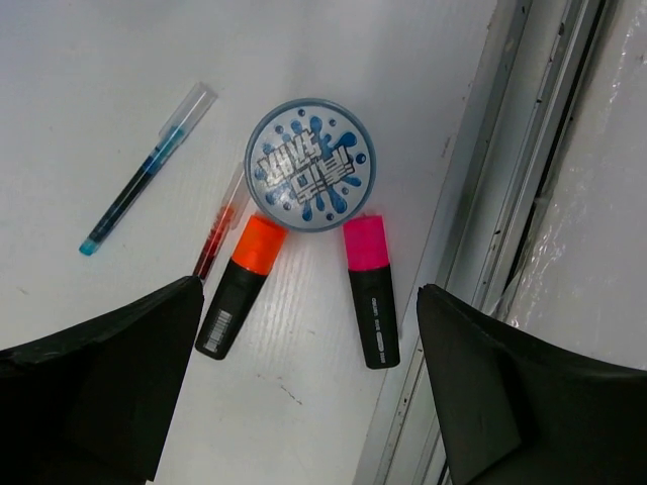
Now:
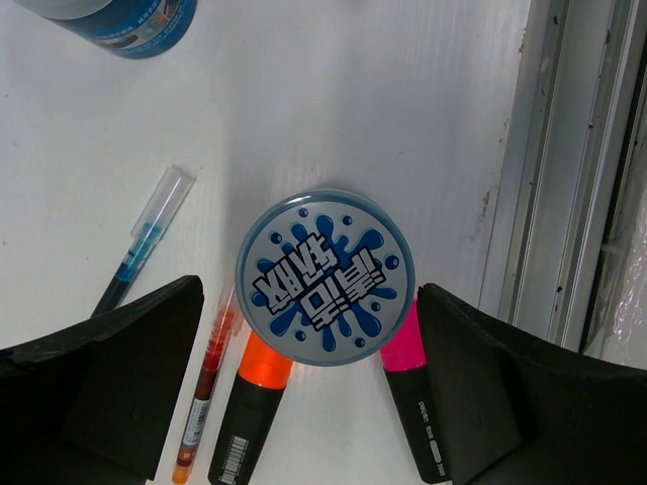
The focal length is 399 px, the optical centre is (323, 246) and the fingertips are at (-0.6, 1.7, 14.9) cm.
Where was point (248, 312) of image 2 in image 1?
[251, 184]
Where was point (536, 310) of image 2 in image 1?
[476, 246]
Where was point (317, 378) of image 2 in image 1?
[295, 271]
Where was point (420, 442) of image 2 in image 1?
[368, 333]
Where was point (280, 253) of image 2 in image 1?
[280, 141]
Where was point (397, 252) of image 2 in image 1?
[365, 151]
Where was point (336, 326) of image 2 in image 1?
[314, 202]
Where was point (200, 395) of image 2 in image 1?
[198, 274]
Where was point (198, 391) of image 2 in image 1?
[197, 271]
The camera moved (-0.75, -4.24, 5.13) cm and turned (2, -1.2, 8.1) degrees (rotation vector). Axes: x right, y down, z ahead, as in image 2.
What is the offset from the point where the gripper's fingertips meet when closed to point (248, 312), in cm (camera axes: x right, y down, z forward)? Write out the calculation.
Same point in image 1: (251, 184)
Lens distortion: small
Without the rotation = (251, 184) rotated by (-2, 1.2, -8.1) degrees = (253, 208)
Shift in y = 208 − 312 = -104 px
Pixels from centre = 208 − 246 = -38 px
Depth = (focal length × move down − pixels from centre × move ahead) / shift = (399 × (-4.24) − (-38) × 5.13) / (-104) = (-1691.76 − (-194.94)) / (-104) = -1496.82 / (-104) = 14.4 cm
Right of the camera = (x − centre x) × depth / focal length = (248 − 323) × 14.4 / 399 = -2.7 cm
Down from the camera = (y − centre y) × depth / focal length = (312 − 246) × 14.4 / 399 = 2.4 cm
From the fingertips = (right, down, depth) − fingertips = (-2.7, 2.4, 14.4) − (-0.6, 1.7, 14.9) = (-2.1, 0.7, -0.5) cm
If I closed now, would that point be between the fingertips? maybe
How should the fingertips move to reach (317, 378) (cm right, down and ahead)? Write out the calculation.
Same point in image 1: (295, 271)
Lens distortion: small
Without the rotation = (295, 271) rotated by (-2, 1.2, -8.1) degrees = (308, 288)
Shift in y = 288 − 378 = -90 px
Pixels from centre = 288 − 246 = 42 px
Depth = (focal length × move down − pixels from centre × move ahead) / shift = (399 × (-4.24) − 42 × 5.13) / (-90) = (-1691.76 − 215.46) / (-90) = -1907.22 / (-90) = 21.2 cm
Right of the camera = (x − centre x) × depth / focal length = (317 − 323) × 21.2 / 399 = -0.3 cm
Down from the camera = (y − centre y) × depth / focal length = (378 − 246) × 21.2 / 399 = 7.0 cm
From the fingertips = (right, down, depth) − fingertips = (-0.3, 7.0, 21.2) − (-0.6, 1.7, 14.9) = (0.3, 5.3, 6.3) cm
If I closed now, would that point be between the fingertips? no
